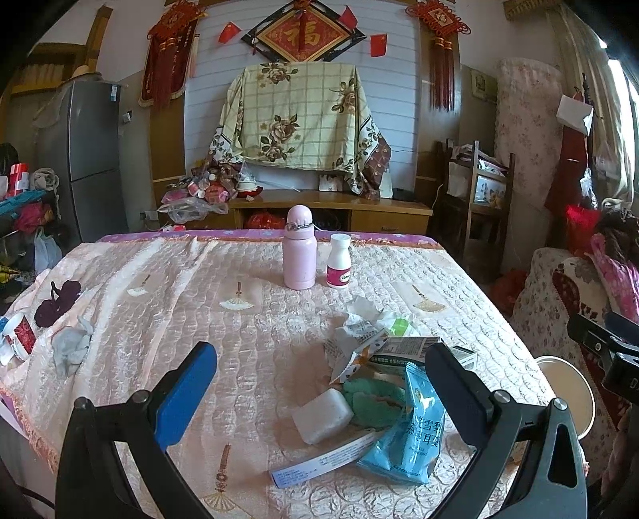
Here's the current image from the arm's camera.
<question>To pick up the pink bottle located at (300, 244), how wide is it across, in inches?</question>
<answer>2.6</answer>
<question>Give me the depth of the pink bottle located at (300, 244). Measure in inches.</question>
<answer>18.0</answer>
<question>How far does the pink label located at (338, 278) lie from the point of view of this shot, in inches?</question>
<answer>19.7</answer>
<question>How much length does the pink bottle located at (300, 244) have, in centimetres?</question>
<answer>17.1</answer>
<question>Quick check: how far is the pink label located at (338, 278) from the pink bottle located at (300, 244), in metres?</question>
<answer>0.107</answer>
